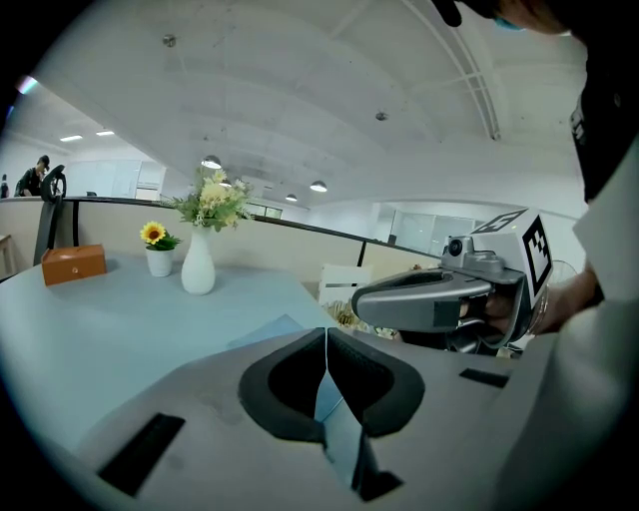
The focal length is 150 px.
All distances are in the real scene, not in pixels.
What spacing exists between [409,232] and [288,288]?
512.3cm

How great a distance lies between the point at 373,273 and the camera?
1199 mm

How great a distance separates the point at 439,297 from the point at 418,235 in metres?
5.274

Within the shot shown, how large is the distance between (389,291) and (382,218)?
521.5cm

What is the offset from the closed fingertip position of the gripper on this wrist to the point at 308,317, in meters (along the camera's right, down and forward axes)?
(-0.051, 0.130, 0.303)

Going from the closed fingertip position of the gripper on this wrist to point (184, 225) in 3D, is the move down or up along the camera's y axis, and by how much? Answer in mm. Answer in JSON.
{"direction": "up", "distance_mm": 186}

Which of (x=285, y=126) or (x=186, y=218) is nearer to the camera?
(x=186, y=218)

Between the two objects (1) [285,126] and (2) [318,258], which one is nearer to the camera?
(2) [318,258]

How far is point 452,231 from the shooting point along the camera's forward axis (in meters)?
3.564

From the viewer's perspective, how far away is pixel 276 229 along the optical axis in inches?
29.66

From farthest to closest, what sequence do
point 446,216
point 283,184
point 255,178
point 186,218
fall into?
point 283,184
point 255,178
point 446,216
point 186,218

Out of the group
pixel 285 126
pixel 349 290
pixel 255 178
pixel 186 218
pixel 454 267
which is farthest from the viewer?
pixel 255 178

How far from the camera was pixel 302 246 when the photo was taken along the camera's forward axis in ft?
2.775

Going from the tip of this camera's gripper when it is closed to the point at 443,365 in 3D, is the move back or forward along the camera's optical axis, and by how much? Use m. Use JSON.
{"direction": "back", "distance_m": 0.067}

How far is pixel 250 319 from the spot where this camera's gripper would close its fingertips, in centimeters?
31.9

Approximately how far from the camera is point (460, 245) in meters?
0.120

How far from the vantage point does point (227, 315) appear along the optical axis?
325 mm

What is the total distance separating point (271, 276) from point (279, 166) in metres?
5.137

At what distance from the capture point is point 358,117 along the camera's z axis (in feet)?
8.354

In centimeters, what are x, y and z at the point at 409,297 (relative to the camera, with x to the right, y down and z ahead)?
(5.9, 3.0, 9.2)

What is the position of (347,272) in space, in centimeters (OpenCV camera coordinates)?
(14.1, 10.4, 83.6)

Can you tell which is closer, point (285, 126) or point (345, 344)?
point (345, 344)

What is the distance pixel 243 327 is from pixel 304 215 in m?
5.734

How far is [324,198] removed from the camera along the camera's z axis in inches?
216.76

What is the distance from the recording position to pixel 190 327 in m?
0.241

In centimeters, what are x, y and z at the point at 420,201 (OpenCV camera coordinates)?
(221.4, -121.1, 296.0)

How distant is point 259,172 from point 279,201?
1.294 meters
